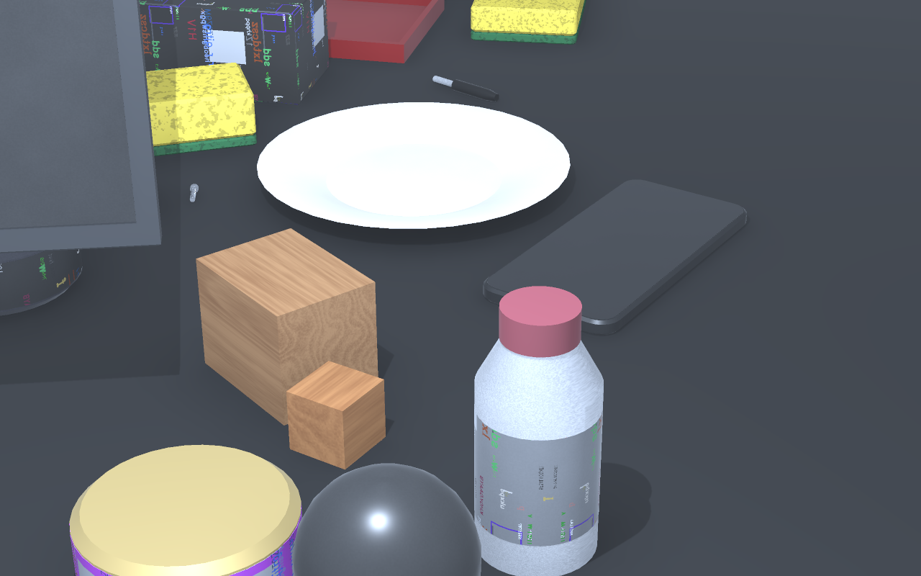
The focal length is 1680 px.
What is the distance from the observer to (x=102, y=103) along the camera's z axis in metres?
0.65

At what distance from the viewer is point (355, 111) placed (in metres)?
1.01

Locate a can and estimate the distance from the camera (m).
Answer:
[188,516], 0.612 m

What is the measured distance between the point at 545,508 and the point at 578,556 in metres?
0.03

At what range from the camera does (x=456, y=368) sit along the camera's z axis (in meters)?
0.77

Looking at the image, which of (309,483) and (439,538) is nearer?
(439,538)

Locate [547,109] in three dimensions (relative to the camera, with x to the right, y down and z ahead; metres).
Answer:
(0.055, -0.112, 1.051)

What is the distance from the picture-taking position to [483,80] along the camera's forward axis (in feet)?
3.60

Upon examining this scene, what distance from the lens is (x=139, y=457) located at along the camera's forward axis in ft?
2.12

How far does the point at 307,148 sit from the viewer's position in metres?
0.97

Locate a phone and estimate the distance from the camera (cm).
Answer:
(622, 250), 85.9 cm

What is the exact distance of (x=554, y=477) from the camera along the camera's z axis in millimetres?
614

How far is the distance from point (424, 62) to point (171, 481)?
1.803ft

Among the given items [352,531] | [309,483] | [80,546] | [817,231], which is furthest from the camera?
[817,231]

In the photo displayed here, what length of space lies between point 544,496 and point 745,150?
429mm

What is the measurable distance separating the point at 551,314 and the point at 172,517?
15.7 centimetres

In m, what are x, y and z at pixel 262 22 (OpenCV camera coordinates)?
(-0.123, -0.164, 1.038)

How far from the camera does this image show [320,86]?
1.09 m

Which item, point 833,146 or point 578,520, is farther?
point 833,146
